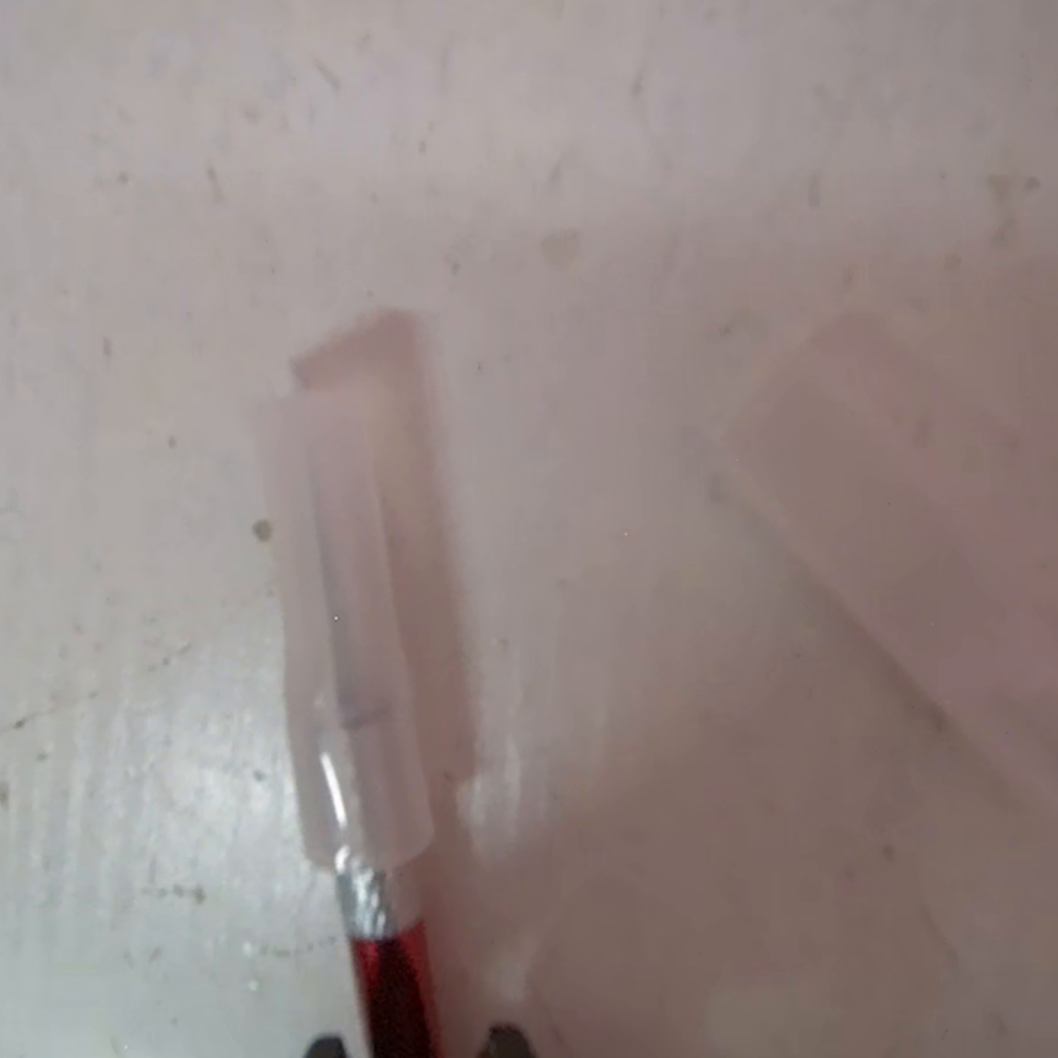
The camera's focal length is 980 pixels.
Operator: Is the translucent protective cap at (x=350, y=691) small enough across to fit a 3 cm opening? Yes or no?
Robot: Yes.
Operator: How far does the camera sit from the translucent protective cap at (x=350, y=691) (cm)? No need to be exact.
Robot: Approximately 10 cm.
